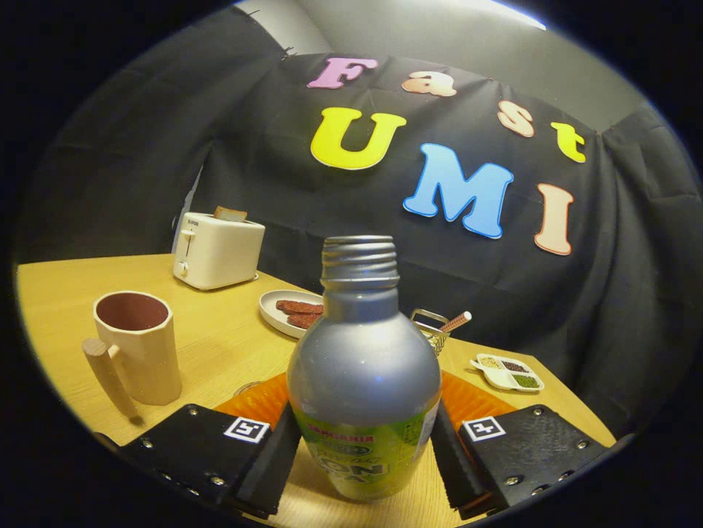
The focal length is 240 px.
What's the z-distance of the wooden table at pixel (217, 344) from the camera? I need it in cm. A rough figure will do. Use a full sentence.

Looking through the camera, the wooden table at pixel (217, 344) is about 28 cm away.

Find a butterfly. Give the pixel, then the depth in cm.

This photo doesn't show any butterfly.

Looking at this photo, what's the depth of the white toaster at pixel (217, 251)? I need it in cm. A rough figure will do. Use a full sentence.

Judging by eye, the white toaster at pixel (217, 251) is 44 cm from the camera.

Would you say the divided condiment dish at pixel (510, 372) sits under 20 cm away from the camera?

No

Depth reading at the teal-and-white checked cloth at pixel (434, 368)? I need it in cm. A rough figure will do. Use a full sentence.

The camera can't see the teal-and-white checked cloth from here.

